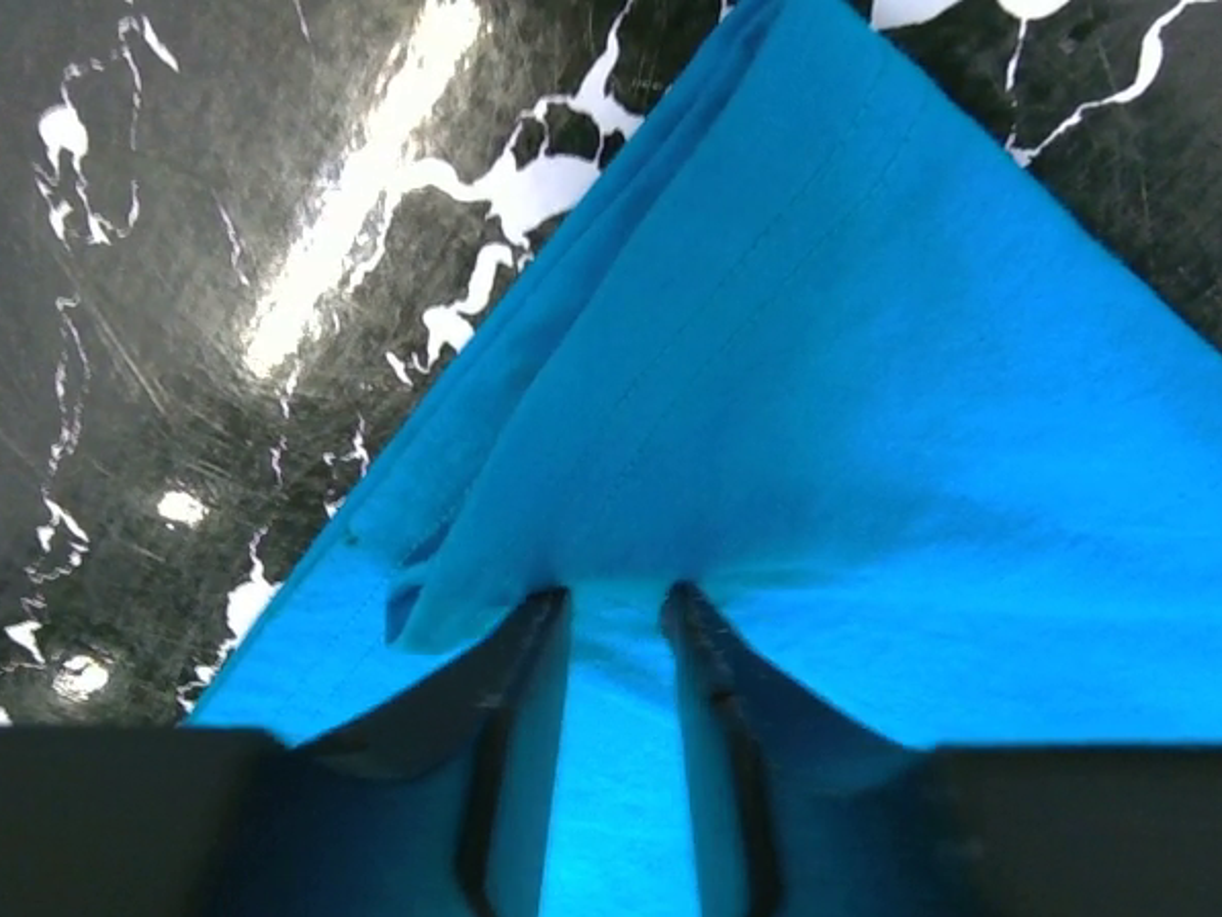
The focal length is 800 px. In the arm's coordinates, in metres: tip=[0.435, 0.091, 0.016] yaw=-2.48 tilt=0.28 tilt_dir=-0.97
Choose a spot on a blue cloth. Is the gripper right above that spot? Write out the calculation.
Blue cloth: pixel (817, 369)
Where the gripper would land: (617, 602)
Error right in the picture ≈ 0.029 m
Error up in the picture ≈ 0.049 m
Picture right, in the arm's axes = (cos(yaw), sin(yaw)) = (cos(-2.48), sin(-2.48)) = (-0.789, -0.614)
Picture up, in the arm's axes = (-sin(yaw), cos(yaw)) = (0.614, -0.789)
Move = error right * picture right + error up * picture up = 0.029 * (-0.789, -0.614) + 0.049 * (0.614, -0.789) = (0.007, -0.056) m
New position = tip + move = (0.435, 0.091) + (0.007, -0.056) = (0.442, 0.035) m
Length of the move = sqrt(0.007^2 + (-0.056)^2) = 0.056 m
Lined up (within 0.02 m)? 0.056 >= 0.02, so no
